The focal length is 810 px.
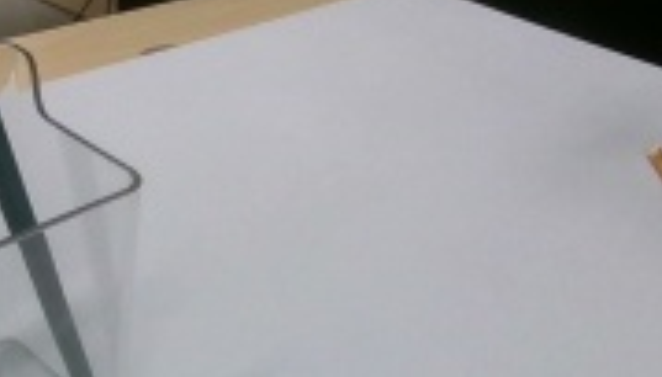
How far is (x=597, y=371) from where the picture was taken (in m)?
0.289

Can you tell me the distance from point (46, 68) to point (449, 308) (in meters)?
0.293

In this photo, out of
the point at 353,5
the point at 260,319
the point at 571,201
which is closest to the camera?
the point at 260,319

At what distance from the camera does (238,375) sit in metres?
0.256

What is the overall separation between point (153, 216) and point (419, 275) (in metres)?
0.109

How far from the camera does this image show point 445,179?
0.391m

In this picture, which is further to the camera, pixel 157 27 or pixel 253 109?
pixel 157 27

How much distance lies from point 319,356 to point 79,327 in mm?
104

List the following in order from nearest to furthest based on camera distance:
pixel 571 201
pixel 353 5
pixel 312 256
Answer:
pixel 312 256 < pixel 571 201 < pixel 353 5

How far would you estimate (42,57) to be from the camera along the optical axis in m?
0.480

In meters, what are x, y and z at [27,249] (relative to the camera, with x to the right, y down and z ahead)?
(-0.062, 0.012, 0.159)

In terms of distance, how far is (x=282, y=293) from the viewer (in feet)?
0.966

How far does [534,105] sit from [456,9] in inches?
6.84

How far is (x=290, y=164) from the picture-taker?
377mm

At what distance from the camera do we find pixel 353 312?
0.294 meters

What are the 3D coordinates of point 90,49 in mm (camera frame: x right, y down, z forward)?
(-154, -89, 499)

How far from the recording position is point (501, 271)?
33.2 cm

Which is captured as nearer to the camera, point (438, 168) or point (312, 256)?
point (312, 256)

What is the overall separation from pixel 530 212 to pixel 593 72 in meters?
0.216

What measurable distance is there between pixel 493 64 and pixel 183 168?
0.853 ft

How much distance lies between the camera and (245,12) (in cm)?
60.5

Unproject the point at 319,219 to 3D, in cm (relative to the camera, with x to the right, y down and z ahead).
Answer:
(-0.5, 1.3, 34.2)

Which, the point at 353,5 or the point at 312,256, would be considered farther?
the point at 353,5
